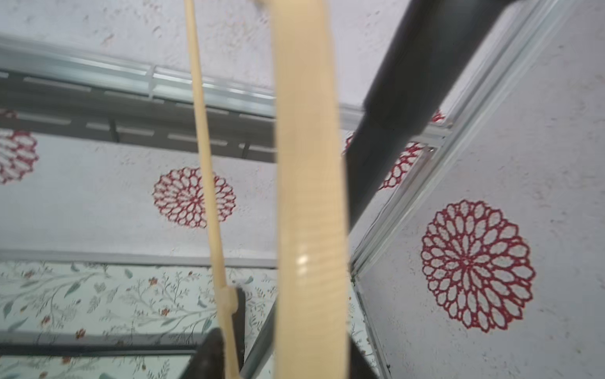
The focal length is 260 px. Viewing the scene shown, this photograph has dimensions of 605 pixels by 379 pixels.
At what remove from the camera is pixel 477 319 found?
459 millimetres

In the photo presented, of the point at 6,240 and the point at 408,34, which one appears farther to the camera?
the point at 6,240

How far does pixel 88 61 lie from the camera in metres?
0.328

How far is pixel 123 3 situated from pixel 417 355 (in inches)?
29.53

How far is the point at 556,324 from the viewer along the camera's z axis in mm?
366

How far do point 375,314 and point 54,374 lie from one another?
2.209 feet

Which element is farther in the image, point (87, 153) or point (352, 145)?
point (87, 153)

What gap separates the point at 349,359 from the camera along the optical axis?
75 millimetres

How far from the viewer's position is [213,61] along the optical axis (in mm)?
378

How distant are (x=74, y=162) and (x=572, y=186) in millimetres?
751

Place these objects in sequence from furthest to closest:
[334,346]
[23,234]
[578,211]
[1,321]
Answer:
[23,234] → [1,321] → [578,211] → [334,346]

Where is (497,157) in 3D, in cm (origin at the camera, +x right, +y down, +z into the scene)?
(31.1, -4.8, 45.3)

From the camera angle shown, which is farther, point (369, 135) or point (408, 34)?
point (369, 135)

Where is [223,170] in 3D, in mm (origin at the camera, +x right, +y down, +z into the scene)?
(-160, -36, 511)

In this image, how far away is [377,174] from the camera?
0.115 m

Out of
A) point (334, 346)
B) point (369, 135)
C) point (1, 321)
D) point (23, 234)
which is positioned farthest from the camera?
point (23, 234)

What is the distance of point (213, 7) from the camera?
0.335 metres

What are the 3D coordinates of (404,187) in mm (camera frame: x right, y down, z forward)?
(222, -4, 600)

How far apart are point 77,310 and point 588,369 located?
0.794 m

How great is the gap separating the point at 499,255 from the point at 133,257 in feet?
2.371

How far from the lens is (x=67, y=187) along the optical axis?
0.460 metres

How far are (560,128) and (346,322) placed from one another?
460 millimetres

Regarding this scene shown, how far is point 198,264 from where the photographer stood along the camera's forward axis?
626 millimetres
